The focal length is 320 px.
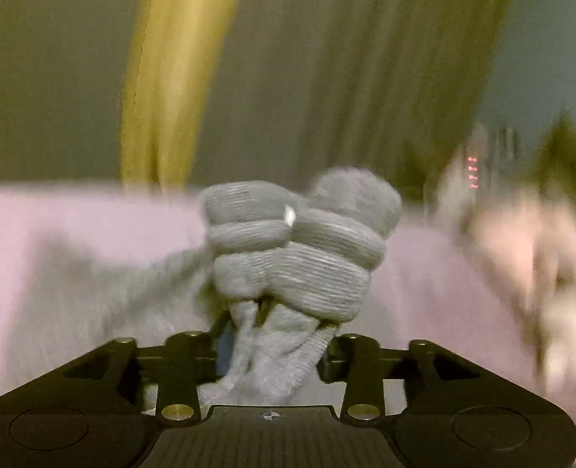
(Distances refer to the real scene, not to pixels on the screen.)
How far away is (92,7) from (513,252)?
1348mm

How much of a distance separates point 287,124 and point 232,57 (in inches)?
13.70

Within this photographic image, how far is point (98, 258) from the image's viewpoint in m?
0.302

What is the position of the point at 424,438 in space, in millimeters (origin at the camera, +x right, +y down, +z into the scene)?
(28, 40, 49)

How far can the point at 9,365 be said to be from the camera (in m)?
0.168

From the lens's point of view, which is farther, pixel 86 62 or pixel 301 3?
pixel 301 3

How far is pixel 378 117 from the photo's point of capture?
1331mm

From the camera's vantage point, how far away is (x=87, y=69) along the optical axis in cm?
78.3

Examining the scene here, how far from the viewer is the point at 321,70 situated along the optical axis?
3.691 ft

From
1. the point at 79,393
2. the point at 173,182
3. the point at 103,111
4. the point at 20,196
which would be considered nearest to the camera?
the point at 79,393

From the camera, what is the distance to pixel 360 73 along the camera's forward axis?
1.179 metres

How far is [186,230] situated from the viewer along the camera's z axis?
397 mm

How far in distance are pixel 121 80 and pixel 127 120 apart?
0.493 feet

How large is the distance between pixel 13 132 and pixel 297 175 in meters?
1.174

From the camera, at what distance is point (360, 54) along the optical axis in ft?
3.703

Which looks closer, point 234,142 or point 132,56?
point 132,56

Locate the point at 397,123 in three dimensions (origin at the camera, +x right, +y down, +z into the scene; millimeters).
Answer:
(523, -529, 1386)

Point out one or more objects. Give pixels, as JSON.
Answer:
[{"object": "pants", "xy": [290, 261]}]
